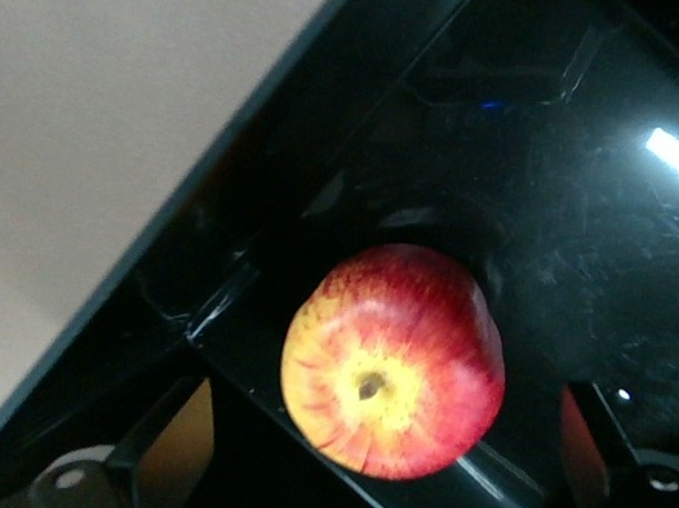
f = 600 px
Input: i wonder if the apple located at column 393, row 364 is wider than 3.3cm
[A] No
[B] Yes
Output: B
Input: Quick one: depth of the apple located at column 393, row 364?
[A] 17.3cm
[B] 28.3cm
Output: A
